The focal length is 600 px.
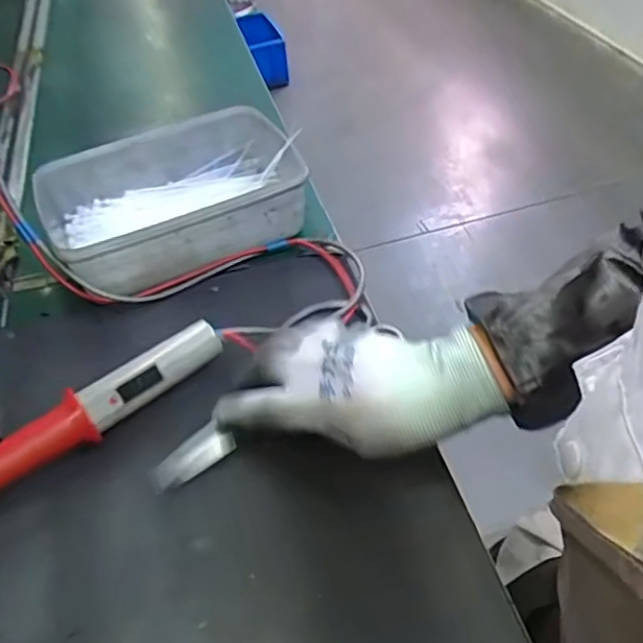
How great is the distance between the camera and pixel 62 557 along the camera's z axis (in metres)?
0.367

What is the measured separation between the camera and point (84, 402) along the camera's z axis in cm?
40.3

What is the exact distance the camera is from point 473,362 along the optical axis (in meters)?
0.360

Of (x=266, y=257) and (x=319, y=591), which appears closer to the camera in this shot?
(x=319, y=591)

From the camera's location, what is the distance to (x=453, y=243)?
1.628 metres

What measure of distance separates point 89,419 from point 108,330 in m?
0.130

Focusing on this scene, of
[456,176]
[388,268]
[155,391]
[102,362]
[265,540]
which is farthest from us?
[456,176]

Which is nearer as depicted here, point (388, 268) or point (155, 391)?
point (155, 391)

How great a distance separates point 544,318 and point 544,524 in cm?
14.9

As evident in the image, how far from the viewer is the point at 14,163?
73.9 cm

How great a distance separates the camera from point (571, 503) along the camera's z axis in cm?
21.4

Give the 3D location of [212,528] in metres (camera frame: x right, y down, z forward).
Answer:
(-0.067, 0.128, 0.373)

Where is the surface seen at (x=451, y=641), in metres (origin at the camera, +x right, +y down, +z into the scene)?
(0.068, 0.167, 0.316)

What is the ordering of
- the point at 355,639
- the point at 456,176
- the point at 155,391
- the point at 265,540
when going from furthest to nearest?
the point at 456,176, the point at 155,391, the point at 265,540, the point at 355,639

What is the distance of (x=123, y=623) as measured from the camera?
342 mm

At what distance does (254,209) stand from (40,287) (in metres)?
0.211

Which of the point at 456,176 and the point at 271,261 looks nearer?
the point at 271,261

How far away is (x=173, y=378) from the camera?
0.432 m

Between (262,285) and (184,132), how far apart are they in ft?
0.632

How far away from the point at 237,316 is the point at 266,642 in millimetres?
273

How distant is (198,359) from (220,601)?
167 mm

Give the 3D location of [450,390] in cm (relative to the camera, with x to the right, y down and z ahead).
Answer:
(7.6, 4.1, 35.6)

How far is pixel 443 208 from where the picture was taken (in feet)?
5.772
